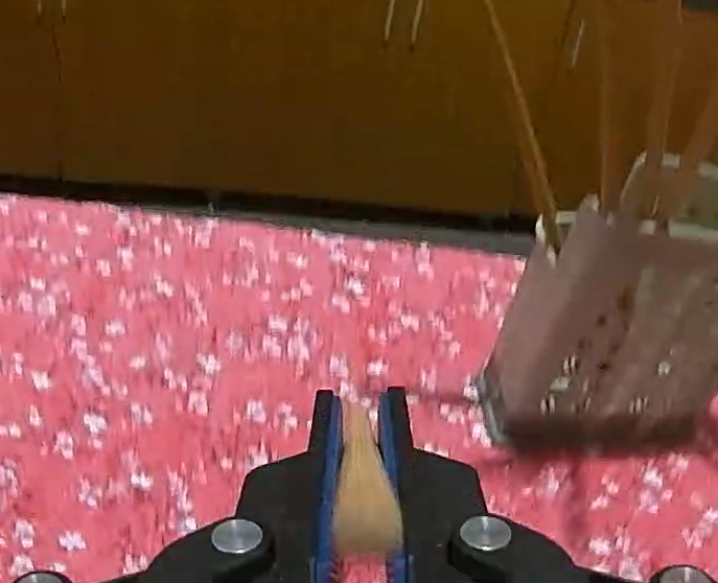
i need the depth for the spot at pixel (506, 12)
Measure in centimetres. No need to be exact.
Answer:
128cm.
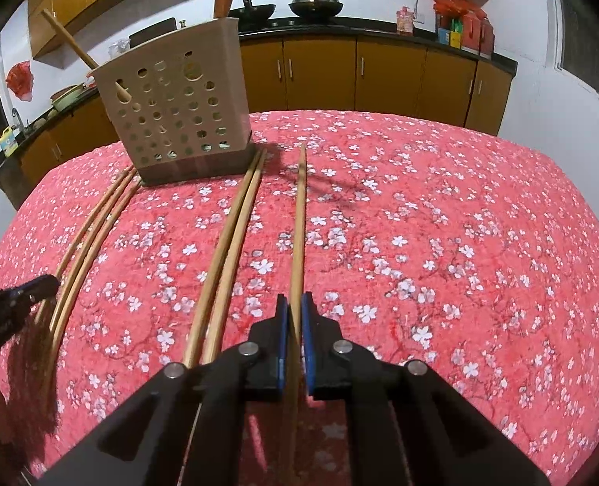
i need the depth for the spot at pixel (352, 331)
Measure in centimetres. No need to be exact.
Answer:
12cm.
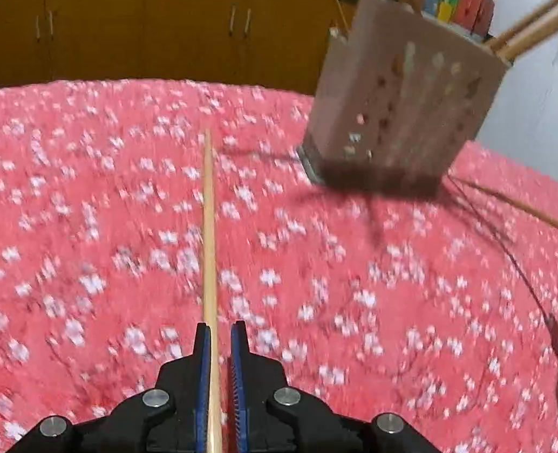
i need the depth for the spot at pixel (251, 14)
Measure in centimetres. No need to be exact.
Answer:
109cm.
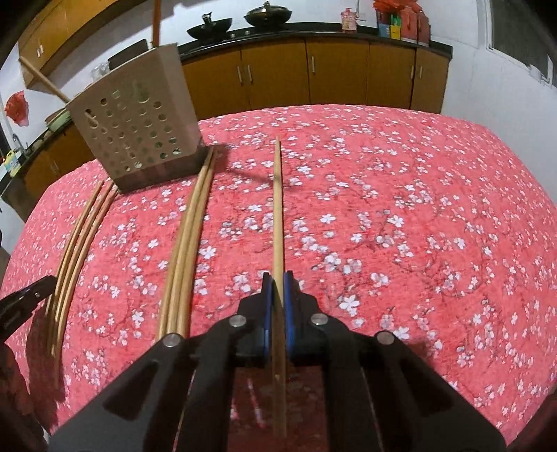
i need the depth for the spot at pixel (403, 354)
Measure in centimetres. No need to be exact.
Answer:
5cm.
